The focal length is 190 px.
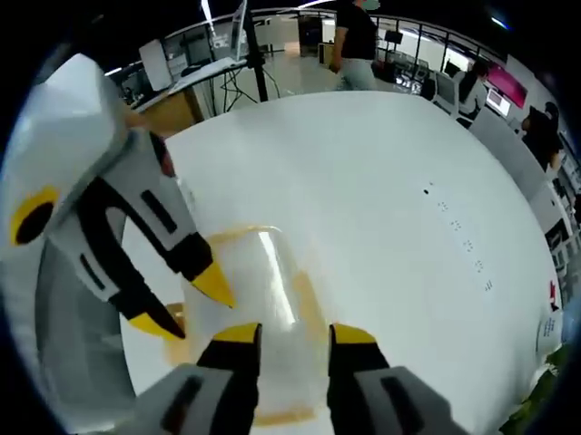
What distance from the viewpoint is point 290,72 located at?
283.1 cm

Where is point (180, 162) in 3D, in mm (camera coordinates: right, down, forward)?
(-261, -162, 370)

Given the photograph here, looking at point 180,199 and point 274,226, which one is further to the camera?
point 274,226

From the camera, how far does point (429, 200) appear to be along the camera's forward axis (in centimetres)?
27.1

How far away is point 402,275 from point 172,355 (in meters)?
0.325

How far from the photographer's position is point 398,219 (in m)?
0.256

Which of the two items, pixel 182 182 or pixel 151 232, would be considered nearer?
pixel 151 232

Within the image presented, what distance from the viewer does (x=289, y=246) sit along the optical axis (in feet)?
0.812

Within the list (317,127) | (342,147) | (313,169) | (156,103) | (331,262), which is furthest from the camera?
(156,103)

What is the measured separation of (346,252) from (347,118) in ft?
1.223

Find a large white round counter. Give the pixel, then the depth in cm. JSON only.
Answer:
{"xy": [381, 182], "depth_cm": 29.4}

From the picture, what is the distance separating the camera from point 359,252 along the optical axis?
23.6 cm

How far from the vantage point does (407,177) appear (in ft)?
0.986

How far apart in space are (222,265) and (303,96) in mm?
570

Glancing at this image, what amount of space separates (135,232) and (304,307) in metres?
0.338

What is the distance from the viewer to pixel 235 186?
308mm

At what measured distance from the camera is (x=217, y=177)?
1.070ft

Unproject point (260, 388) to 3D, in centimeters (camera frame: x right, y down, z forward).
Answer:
(-3.5, 17.8, 16.0)

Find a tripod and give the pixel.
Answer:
(258, 68)
